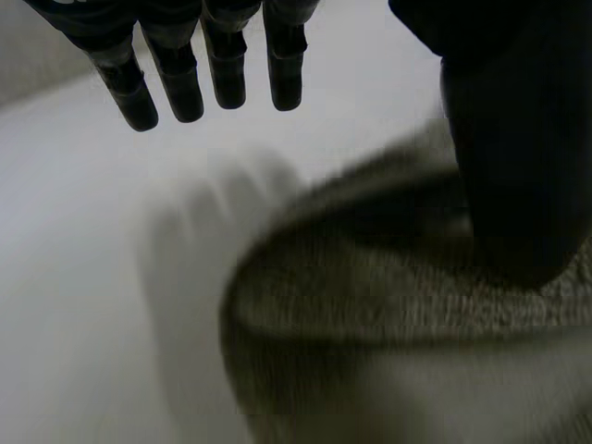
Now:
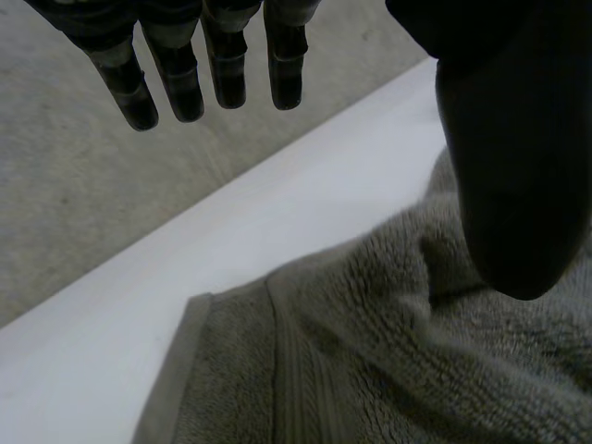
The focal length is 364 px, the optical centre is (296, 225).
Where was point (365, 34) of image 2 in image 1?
out of view
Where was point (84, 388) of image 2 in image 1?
[108, 141]
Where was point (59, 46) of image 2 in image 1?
out of view
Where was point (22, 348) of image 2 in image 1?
[55, 112]
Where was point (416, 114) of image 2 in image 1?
out of view
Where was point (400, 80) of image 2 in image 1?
out of view
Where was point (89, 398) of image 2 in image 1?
[112, 148]
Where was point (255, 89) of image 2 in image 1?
out of view
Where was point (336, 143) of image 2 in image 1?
out of view
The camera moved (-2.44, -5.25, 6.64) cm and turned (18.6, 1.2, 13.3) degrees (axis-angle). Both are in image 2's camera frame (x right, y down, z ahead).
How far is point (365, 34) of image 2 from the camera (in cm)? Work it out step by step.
In image 1: out of view, so can't triangulate
Depth ≈ 73.1 cm
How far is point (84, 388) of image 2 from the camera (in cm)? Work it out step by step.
In image 1: (108, 141)
Lens distortion: small
With the camera's turn undone = (108, 141) rotated by (-18.6, -1.2, -13.3) degrees = (98, 306)
Shift in y = 306 - 388 = -82 px
Pixels from centre = 306 - 225 = 81 px
Depth = (focal length × move down - pixels from centre × move ahead) / shift = (364 × (-5.25) - 81 × 6.64) / (-82) = (-1911 - 537.84) / (-82) = -2448.84 / (-82) = 29.9 cm
